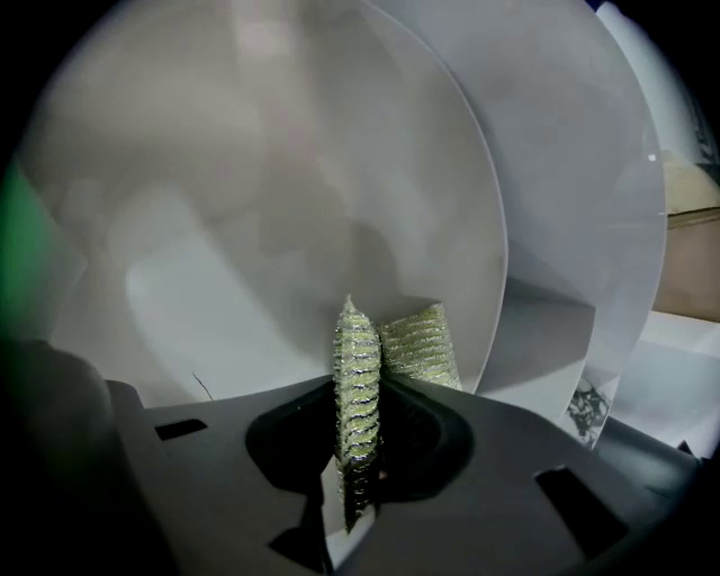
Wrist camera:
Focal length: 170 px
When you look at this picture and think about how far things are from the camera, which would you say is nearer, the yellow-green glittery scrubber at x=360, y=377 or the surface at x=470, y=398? surface at x=470, y=398
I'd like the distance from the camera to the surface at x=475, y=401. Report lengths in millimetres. 58
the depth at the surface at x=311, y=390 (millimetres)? 74
